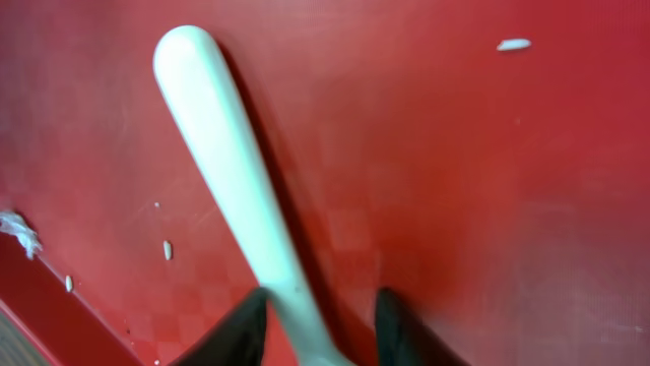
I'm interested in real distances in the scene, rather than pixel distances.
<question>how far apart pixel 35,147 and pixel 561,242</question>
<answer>17.7 centimetres</answer>
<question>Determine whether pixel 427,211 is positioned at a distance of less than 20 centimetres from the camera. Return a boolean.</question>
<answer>true</answer>
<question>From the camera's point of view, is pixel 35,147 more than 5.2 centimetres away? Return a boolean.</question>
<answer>true</answer>
